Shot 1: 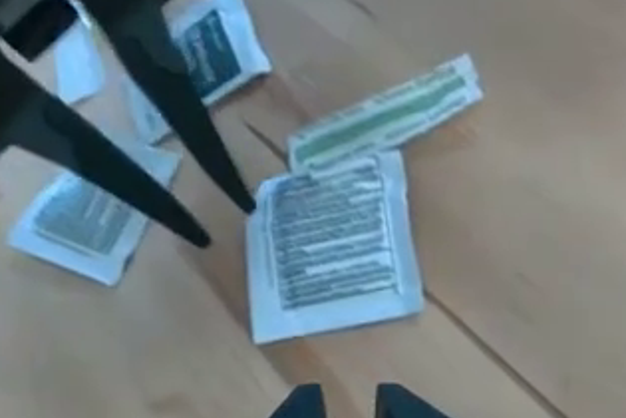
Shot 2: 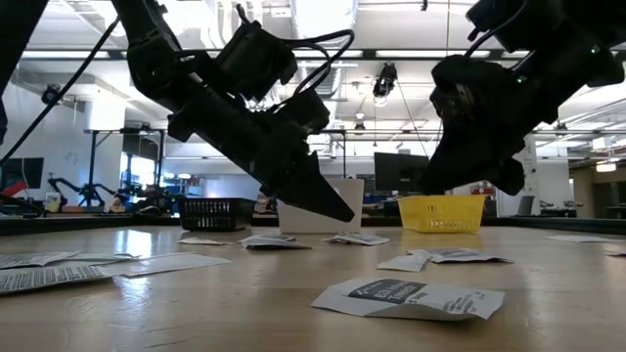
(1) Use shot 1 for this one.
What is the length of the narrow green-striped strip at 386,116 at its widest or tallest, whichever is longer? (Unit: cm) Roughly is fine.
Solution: 6 cm
